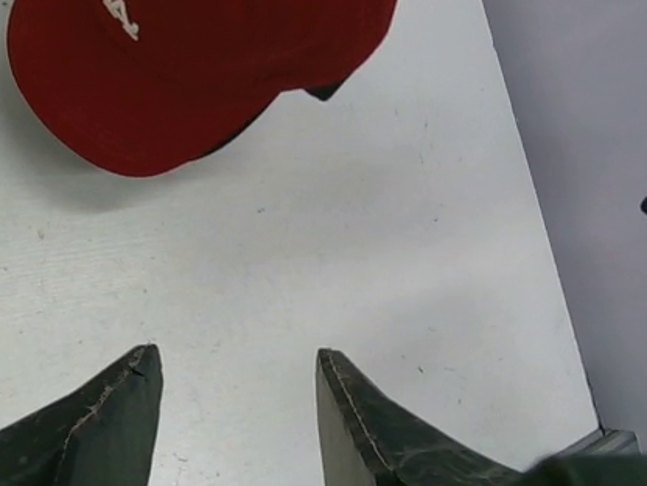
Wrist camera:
<question>What is the distance between the camera and the point at (545, 345)? Answer in a sentence.</question>
<answer>The camera sees the point at (545, 345) at a depth of 76.4 cm.</answer>
<question>What is the distance between the camera and the point at (184, 234)? Answer in a sentence.</question>
<answer>The camera sees the point at (184, 234) at a depth of 50.8 cm.</answer>
<question>What is the distance between the camera and the point at (117, 88)? Answer in a sentence.</question>
<answer>The camera sees the point at (117, 88) at a depth of 37.8 cm.</answer>
<question>What is the distance between the camera and the point at (629, 391)? Answer in a sentence.</question>
<answer>The camera sees the point at (629, 391) at a depth of 81.3 cm.</answer>
<question>What is the distance between the camera and the point at (472, 405)? Answer in a sentence.</question>
<answer>The camera sees the point at (472, 405) at a depth of 66.8 cm.</answer>
<question>What is the distance between the camera and the point at (475, 193)? Answer in a sentence.</question>
<answer>The camera sees the point at (475, 193) at a depth of 74.3 cm.</answer>
<question>The point at (612, 211) — depth? Answer in a sentence.</question>
<answer>From the lens, the point at (612, 211) is about 79.5 cm away.</answer>
<question>What's the spatial distance between the point at (472, 405) and the point at (475, 193)? Answer in a sentence.</question>
<answer>In the real scene, the point at (472, 405) and the point at (475, 193) are separated by 24.4 cm, point to point.</answer>
